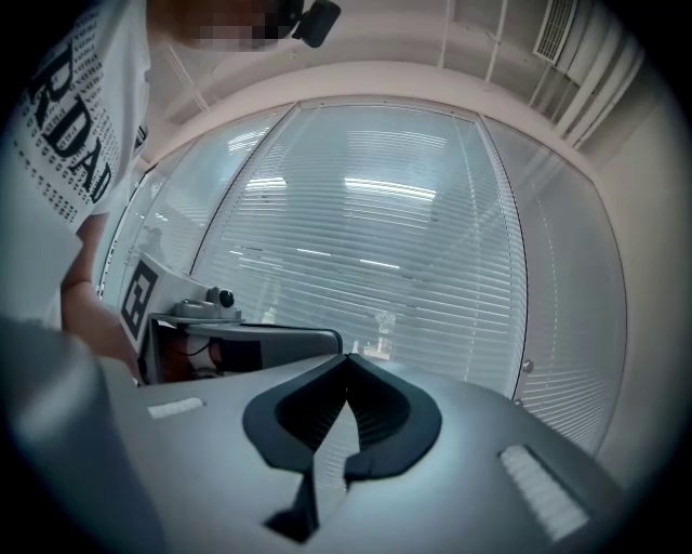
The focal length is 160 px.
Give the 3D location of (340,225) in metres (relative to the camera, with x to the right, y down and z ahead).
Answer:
(-0.019, -0.140, 0.460)

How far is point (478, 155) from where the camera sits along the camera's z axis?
46.0cm

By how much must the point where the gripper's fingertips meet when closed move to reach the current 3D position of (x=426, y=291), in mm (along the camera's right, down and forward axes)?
(205, -9, 272)

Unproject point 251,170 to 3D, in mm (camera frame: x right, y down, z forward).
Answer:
(-438, -477, 614)

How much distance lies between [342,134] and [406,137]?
27.0 cm

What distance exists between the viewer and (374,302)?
0.39 metres

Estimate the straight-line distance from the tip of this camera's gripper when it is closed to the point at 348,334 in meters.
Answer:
0.29

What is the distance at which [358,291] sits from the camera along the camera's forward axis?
40.3 centimetres

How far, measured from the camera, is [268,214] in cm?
51.7

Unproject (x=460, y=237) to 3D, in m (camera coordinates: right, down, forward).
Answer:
(0.318, -0.102, 0.398)

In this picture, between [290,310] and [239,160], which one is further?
[239,160]

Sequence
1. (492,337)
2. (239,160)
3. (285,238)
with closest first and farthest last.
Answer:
(492,337) < (285,238) < (239,160)

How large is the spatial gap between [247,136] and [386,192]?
3.273 feet

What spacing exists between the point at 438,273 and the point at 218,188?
99.9cm

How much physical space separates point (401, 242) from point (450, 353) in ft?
1.00

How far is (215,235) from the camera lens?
54.5 cm

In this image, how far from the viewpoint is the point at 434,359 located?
1.104 ft

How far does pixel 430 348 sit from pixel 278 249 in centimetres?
49.9

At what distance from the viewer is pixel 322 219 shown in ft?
1.56

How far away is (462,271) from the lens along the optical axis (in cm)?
37.6

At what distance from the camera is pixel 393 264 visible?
0.41 metres

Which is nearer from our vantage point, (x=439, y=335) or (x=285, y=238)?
(x=439, y=335)

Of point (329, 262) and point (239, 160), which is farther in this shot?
point (239, 160)

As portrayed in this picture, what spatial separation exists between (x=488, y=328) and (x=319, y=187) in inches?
25.73

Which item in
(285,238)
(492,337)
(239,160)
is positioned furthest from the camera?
(239,160)

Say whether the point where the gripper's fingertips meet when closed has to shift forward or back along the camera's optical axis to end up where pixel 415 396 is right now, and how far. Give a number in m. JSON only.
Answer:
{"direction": "back", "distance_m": 0.048}

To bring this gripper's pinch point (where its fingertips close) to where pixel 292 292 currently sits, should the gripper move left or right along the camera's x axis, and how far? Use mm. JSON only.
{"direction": "left", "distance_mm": 141}
